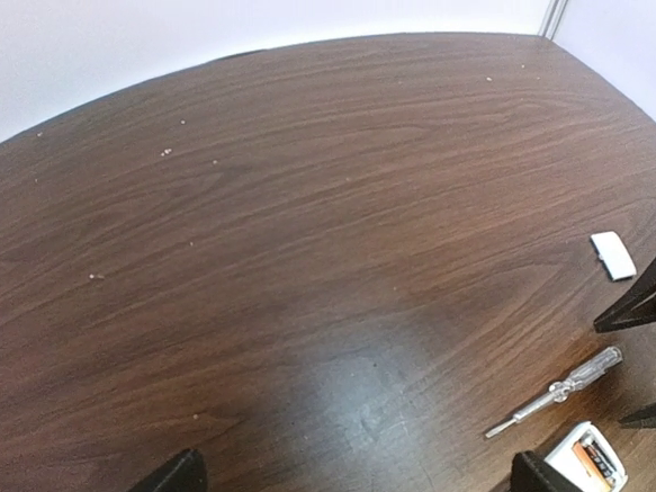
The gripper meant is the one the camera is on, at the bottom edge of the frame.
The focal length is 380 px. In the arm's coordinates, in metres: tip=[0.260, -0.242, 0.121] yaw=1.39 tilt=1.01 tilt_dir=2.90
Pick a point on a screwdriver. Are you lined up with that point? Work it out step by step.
Screwdriver: at (590, 370)
Spot straight below the gripper: (340, 490)
Error right in the image: about 0.171 m
Error up in the image: about 0.065 m
Image right, in the arm's axes = (cos(yaw), sin(yaw)) = (cos(1.39), sin(1.39)) = (0.180, 0.984)
Image up, in the arm's axes = (-sin(yaw), cos(yaw)) = (-0.984, 0.180)
Move = error right * image right + error up * image up = 0.171 * (0.180, 0.984) + 0.065 * (-0.984, 0.180) = (-0.033, 0.180) m
New position = tip + move = (0.260, -0.242) + (-0.033, 0.180) = (0.227, -0.062) m
Length of the move = sqrt((-0.033)^2 + 0.180^2) = 0.183 m
Lined up (within 0.02 m)? 0.183 >= 0.02, so no
